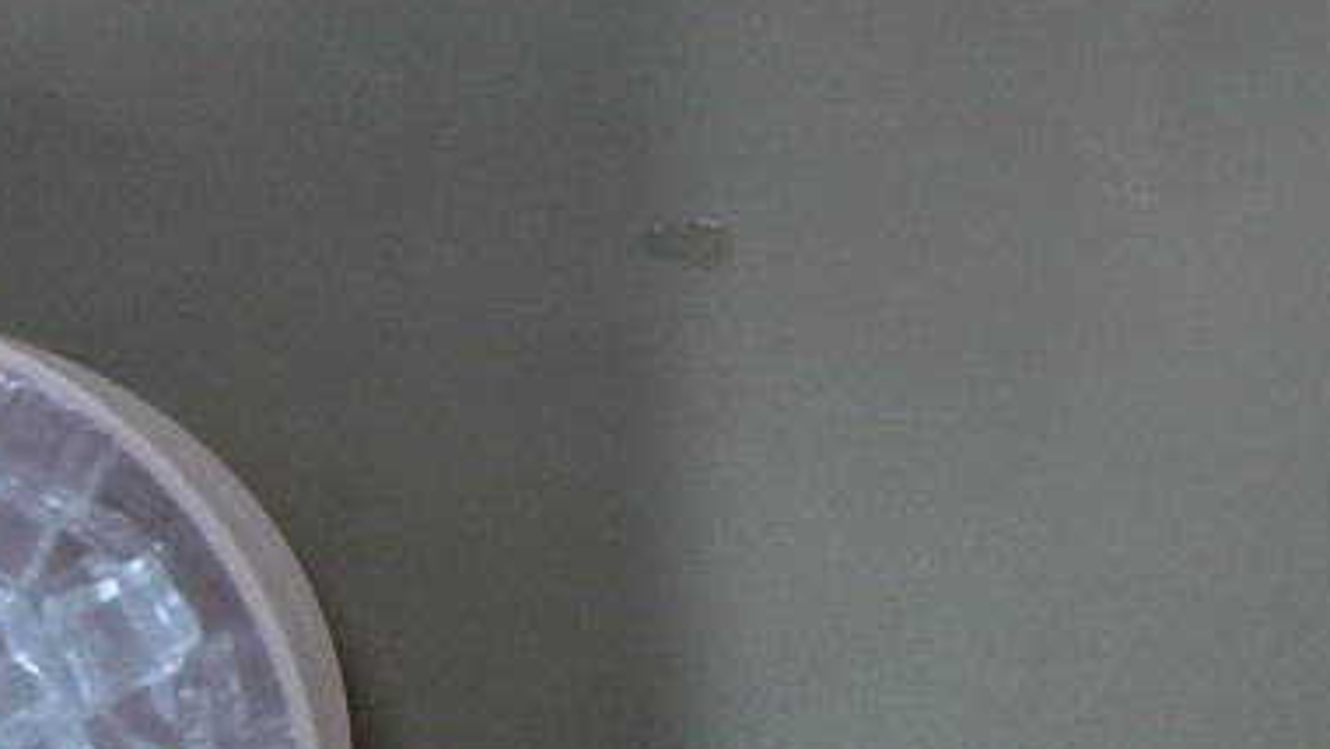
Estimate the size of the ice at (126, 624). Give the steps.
True size ≈ 2.5 cm
Opposite edges: (67, 656), (179, 597)
Size in the image = √((179 − 67)² + (656 − 597)²) = 127 px
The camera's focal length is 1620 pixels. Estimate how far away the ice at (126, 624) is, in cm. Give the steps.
Depth = focal length × true size / size in the image = 1620 × 2.5 / 127 = 31.9 cm
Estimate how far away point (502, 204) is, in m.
0.385
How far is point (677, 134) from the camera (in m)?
0.386
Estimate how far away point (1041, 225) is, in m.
0.388
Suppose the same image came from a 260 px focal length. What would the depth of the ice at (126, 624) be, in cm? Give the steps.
Depth = focal length × true size / size in the image = 260 × 2.5 / 127 = 5.1 cm
